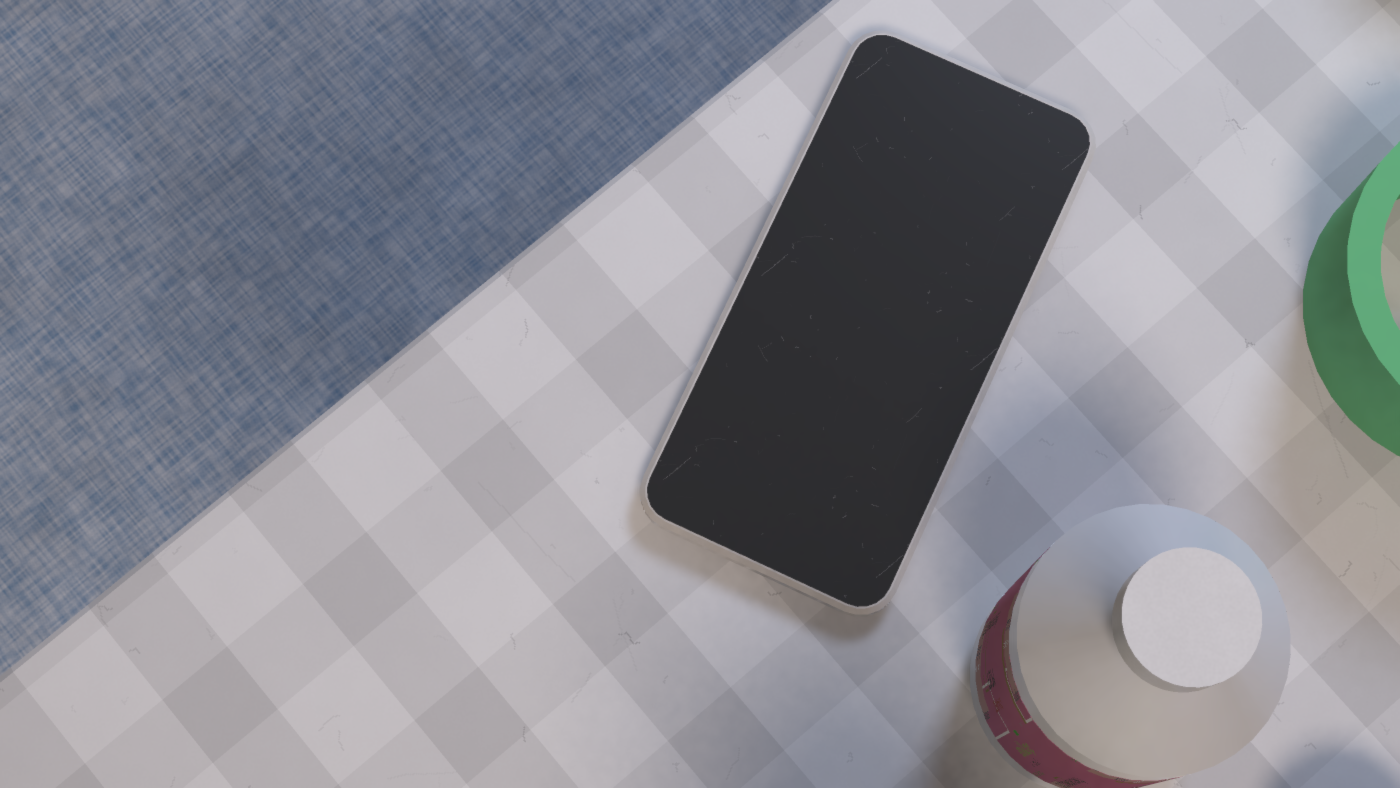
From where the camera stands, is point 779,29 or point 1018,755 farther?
point 779,29

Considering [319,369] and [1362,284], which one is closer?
[1362,284]

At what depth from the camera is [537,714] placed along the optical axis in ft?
2.12

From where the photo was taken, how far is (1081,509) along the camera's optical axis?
0.66 meters

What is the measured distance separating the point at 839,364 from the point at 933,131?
0.07 metres

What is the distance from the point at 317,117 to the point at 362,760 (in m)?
0.96

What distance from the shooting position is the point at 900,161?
0.67 metres

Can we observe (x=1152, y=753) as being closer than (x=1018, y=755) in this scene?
Yes

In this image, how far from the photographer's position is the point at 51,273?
1529 mm

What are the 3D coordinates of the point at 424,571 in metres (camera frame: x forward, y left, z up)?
(0.656, 0.076, -0.049)

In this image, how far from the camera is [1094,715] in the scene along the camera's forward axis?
1.752 feet

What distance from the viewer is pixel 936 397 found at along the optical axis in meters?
0.66

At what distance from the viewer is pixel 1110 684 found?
526 mm

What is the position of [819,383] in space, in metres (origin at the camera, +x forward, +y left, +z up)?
(0.658, -0.033, 0.003)

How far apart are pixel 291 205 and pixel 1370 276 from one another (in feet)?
3.35

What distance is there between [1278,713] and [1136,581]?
0.16 meters

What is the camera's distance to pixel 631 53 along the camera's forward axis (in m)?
1.56
